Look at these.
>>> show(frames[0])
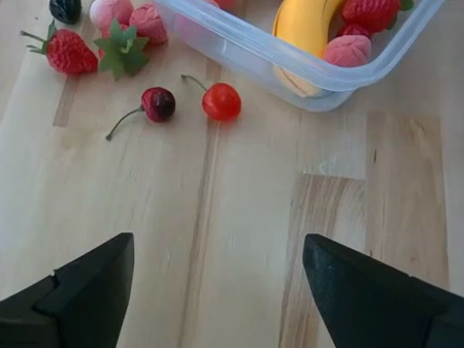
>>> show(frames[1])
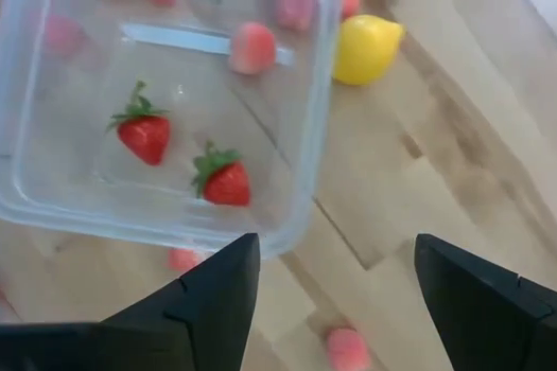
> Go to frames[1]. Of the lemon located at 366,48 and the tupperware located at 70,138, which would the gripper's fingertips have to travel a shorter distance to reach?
The lemon.
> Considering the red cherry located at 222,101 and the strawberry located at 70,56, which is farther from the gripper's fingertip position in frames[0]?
The strawberry.
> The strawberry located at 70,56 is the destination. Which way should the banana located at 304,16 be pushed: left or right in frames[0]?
Left.
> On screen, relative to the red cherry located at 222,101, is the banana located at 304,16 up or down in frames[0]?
Up.
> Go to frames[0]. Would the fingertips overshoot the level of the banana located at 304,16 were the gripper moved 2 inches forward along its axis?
No.
